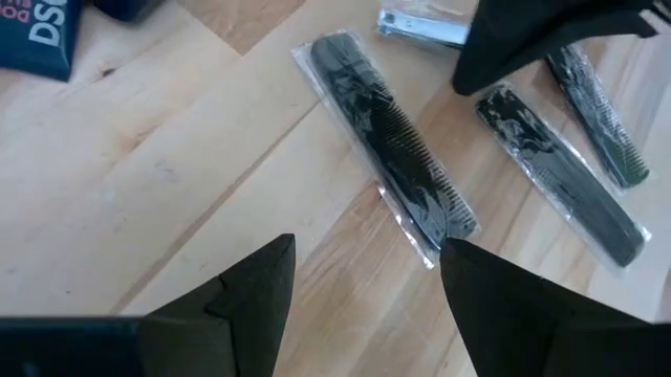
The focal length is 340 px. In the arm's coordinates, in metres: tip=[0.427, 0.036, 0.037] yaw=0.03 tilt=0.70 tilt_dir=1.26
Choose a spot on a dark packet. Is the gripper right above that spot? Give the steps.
Dark packet: at (38, 21)
Spot straight below the gripper: (331, 261)
Offset right in the picture ≈ -0.127 m
Offset up in the picture ≈ 0.093 m
Picture right, in the arm's axes = (cos(yaw), sin(yaw)) = (cos(0.03), sin(0.03)) = (1.000, 0.030)
Picture up, in the arm's axes = (-sin(yaw), cos(yaw)) = (-0.030, 1.000)
Move = offset right × picture right + offset up × picture up = -0.127 × (1.000, 0.030) + 0.093 × (-0.030, 1.000) = (-0.130, 0.089) m
New position = tip + move = (0.427, 0.036) + (-0.130, 0.089) = (0.297, 0.125) m
Distance to move = √((-0.130)² + 0.089²) = 0.158 m
Lined up (within 0.02 m)? 0.158 ≥ 0.02, so no
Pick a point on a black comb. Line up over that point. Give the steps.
Black comb: at (556, 169)
Spot straight below the gripper: (331, 261)
Offset right in the picture ≈ 0.136 m
Offset up in the picture ≈ 0.056 m
Picture right, in the arm's axes = (cos(yaw), sin(yaw)) = (cos(0.03), sin(0.03)) = (1.000, 0.030)
Picture up, in the arm's axes = (-sin(yaw), cos(yaw)) = (-0.030, 1.000)
Move = offset right × picture right + offset up × picture up = 0.136 × (1.000, 0.030) + 0.056 × (-0.030, 1.000) = (0.134, 0.060) m
New position = tip + move = (0.427, 0.036) + (0.134, 0.060) = (0.561, 0.096) m
Distance to move = √(0.134² + 0.060²) = 0.147 m
Lined up already (within 0.02 m)? 0.147 ≥ 0.02, so no
